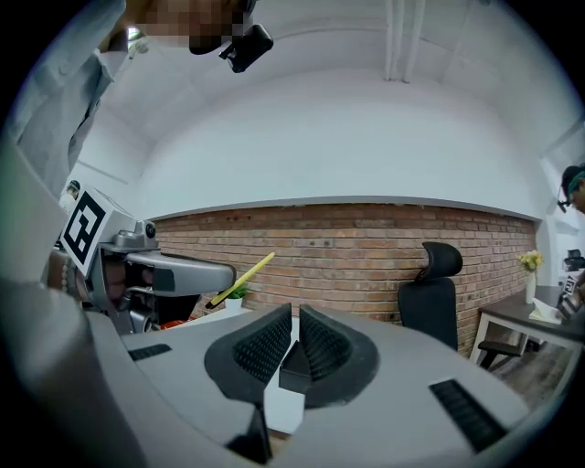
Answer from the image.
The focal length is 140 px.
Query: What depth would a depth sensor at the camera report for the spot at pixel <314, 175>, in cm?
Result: 74.5
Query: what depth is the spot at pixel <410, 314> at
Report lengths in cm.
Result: 41.3
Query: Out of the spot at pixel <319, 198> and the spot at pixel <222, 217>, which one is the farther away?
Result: spot at pixel <222, 217>
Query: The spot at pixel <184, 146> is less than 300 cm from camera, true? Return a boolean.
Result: true
